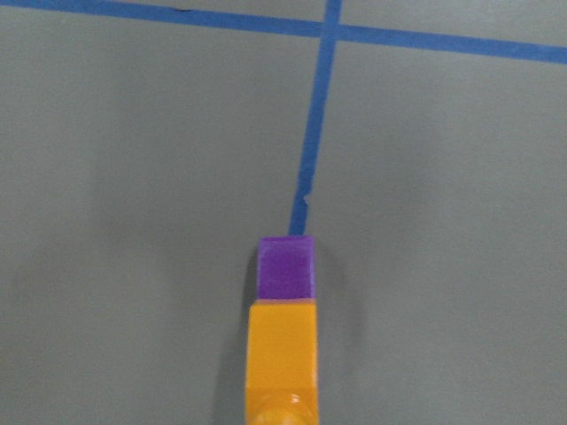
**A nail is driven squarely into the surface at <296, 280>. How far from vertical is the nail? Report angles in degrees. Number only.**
20

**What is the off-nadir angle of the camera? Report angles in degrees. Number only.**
5

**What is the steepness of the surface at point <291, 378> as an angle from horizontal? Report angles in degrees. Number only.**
25

